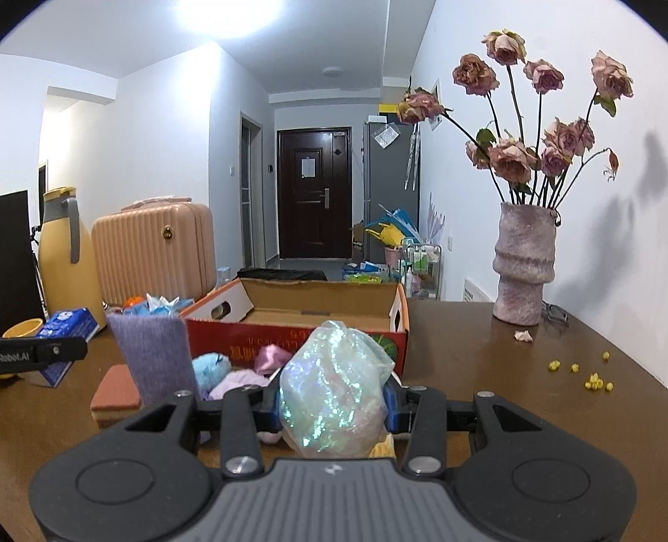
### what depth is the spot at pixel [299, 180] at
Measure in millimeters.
roughly 4674 millimeters

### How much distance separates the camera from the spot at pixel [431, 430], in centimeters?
roughly 7.0 centimeters

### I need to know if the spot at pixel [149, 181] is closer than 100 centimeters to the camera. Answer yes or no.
no

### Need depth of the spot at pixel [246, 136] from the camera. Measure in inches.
roughly 140.9 inches

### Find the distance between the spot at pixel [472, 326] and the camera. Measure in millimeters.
roughly 552 millimeters

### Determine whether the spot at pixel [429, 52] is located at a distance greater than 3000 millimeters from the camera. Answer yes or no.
no

